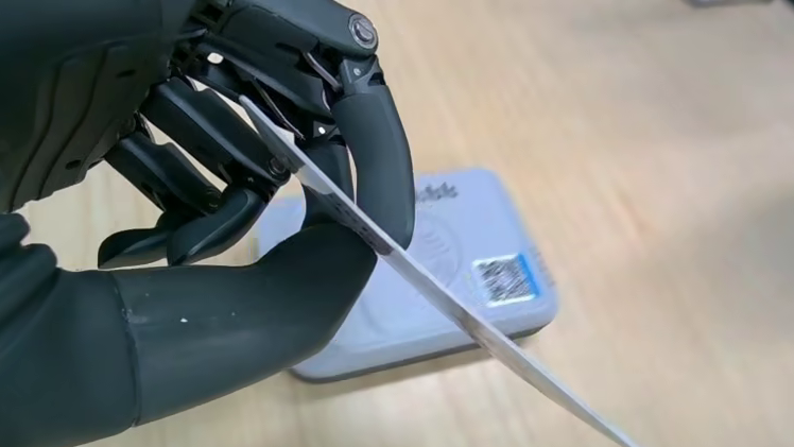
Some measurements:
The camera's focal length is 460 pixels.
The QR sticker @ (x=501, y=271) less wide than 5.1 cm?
Yes.
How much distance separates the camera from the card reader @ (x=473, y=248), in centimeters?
19.2 cm.
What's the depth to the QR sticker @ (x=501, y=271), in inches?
7.4 in.
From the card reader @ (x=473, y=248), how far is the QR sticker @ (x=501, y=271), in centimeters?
1.4 cm.
